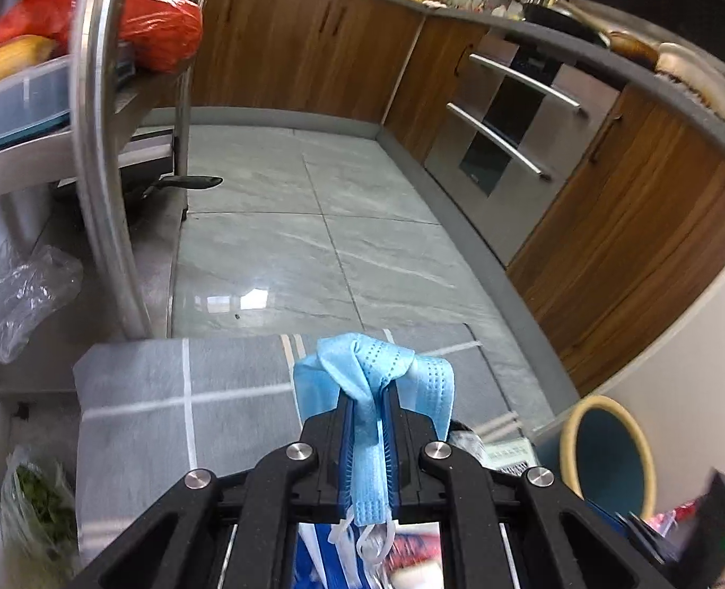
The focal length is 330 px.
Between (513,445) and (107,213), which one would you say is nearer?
(107,213)

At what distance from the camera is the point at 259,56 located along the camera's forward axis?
42.01 inches

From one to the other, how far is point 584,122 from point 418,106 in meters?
0.805

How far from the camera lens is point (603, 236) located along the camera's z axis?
574mm

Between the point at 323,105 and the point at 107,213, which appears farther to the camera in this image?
the point at 323,105

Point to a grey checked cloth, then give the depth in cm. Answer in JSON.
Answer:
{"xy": [172, 387], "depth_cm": 28.0}

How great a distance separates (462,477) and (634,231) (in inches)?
28.38

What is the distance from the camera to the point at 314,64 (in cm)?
117.2

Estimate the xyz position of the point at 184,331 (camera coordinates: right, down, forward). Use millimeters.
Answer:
(-353, 69, 576)

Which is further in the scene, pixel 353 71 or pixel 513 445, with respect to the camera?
pixel 353 71

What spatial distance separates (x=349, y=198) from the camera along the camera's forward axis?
42.74 inches

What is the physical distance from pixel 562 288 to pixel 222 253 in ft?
2.729

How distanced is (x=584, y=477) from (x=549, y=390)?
288 mm

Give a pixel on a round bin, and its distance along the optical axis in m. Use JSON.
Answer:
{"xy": [606, 440], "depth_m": 0.422}

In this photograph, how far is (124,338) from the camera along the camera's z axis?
0.953ft

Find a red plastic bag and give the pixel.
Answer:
(161, 26)

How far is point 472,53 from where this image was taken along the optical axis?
0.878 m

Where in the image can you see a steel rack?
(103,165)

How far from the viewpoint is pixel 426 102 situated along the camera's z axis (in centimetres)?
116.4

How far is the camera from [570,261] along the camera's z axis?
2.174 feet

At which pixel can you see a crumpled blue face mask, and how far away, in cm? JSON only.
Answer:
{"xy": [373, 382], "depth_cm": 10.9}

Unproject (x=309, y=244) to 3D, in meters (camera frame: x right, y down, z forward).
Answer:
(-0.140, -0.133, 0.857)
